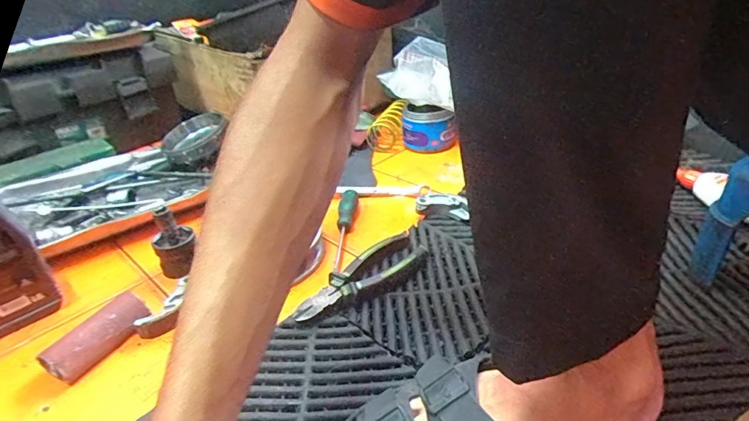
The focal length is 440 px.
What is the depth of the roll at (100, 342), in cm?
46.5
